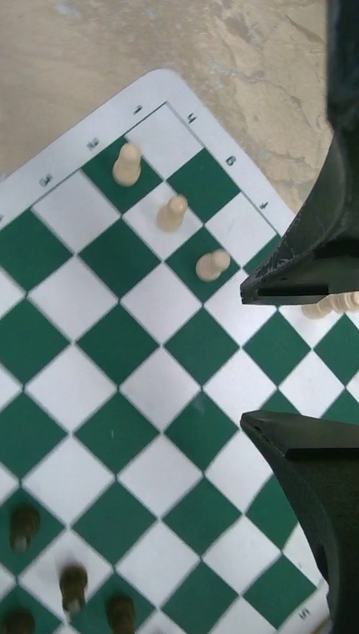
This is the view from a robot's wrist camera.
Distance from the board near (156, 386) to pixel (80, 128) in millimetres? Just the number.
162

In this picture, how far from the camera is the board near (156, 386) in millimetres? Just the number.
234

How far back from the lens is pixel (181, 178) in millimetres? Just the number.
252

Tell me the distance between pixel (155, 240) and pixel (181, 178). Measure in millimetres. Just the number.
45

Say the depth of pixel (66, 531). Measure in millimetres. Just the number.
214

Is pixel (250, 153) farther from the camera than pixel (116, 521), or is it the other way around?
pixel (250, 153)

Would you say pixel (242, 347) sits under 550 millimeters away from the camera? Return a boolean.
true

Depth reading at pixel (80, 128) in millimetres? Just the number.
239

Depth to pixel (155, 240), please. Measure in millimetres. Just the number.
244

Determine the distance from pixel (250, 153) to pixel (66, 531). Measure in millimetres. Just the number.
263

